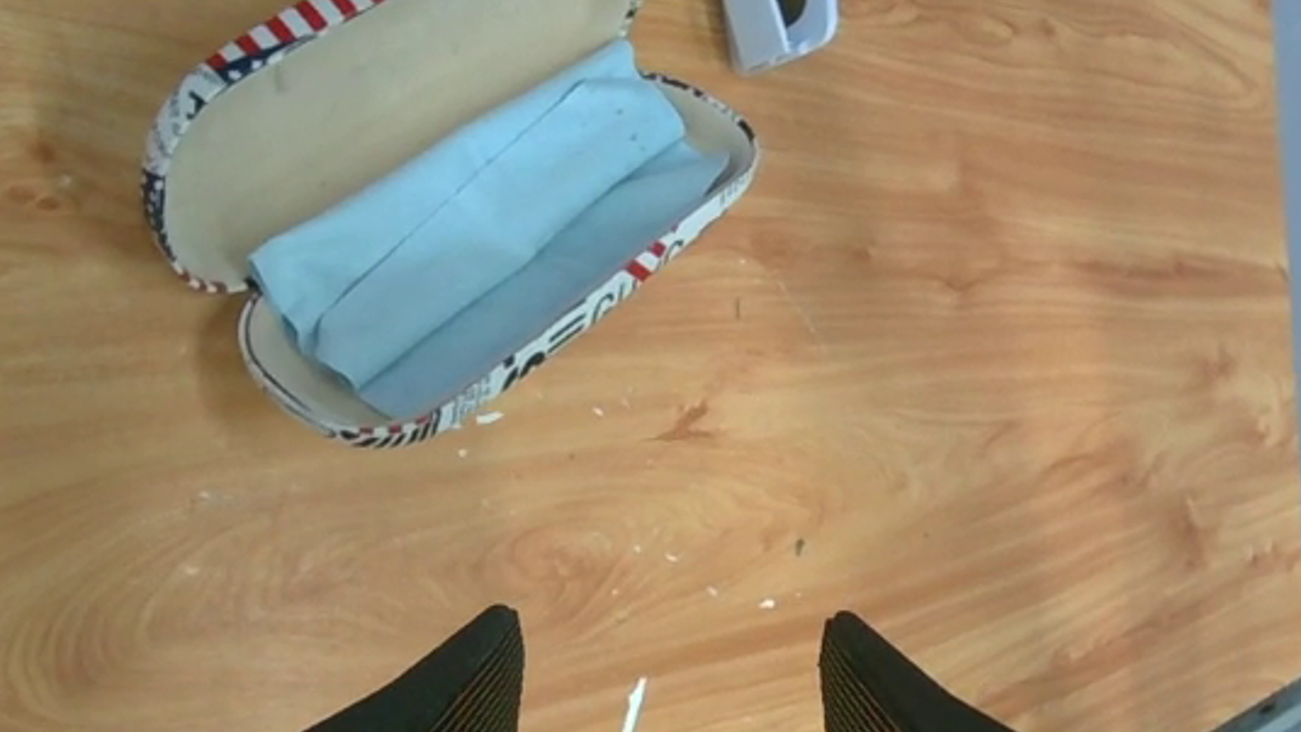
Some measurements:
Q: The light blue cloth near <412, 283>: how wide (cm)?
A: Approximately 5.5cm.
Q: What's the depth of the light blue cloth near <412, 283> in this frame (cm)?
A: It's 26.6cm away.
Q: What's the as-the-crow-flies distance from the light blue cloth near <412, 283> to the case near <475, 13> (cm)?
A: They're about 6.9cm apart.
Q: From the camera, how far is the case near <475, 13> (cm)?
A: Close to 26.1cm.
